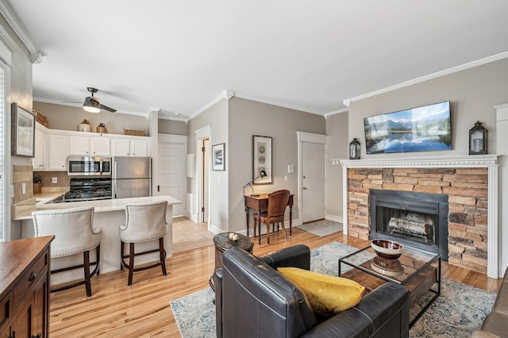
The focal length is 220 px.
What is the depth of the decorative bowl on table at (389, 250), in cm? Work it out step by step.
Edge pixels: (370, 245), (403, 251)
True size ≈ 33.0 cm
Apparent size = √((403 − 370)² + (251 − 245)²) = 34 px
Distance from the camera = focal length × true size ÷ apparent size = 220 × 33.0 ÷ 34 = 213.5 cm
